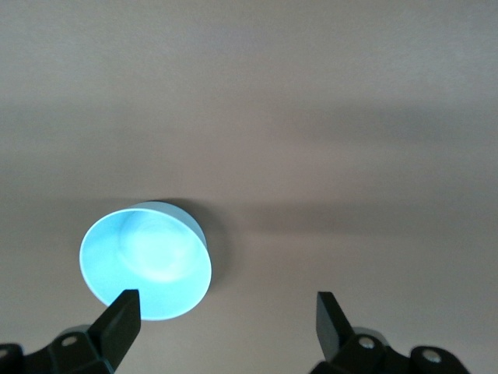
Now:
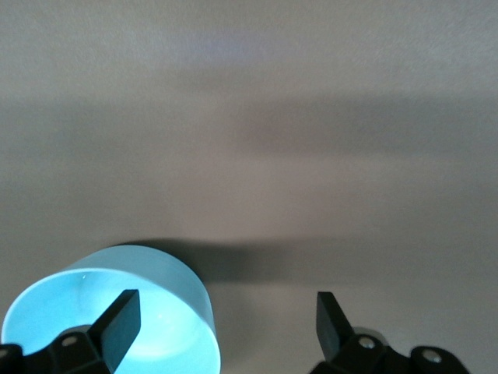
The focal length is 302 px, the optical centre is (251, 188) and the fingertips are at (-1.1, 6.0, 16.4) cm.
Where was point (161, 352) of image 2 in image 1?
[174, 277]
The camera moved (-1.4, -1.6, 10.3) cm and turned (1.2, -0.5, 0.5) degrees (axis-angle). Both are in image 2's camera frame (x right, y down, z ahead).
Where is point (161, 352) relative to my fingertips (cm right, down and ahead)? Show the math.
Match in image 1: (174, 277)
Lens distortion: small
Corrected for the turn = (174, 277) rotated by (-1.2, 0.5, -0.5) degrees = (177, 284)
Shift in y = 284 − 352 = -68 px
Pixels from centre = 284 − 188 = 96 px
Depth = (focal length × move down − pixels from centre × move ahead) ÷ shift = (302 × (-1.6) − 96 × 10.3) ÷ (-68) = (-483.2 − 988.8) ÷ (-68) = -1472 ÷ (-68) = 21.6 cm
Right of the camera ≈ -6.5 cm
Down from the camera ≈ 11.9 cm
Offset = (right, down, depth) − fingertips = (-6.5, 11.9, 21.6) − (-1.1, 6.0, 16.4) = (-5.4, 5.9, 5.2) cm
Is that point where the fingertips would close? no
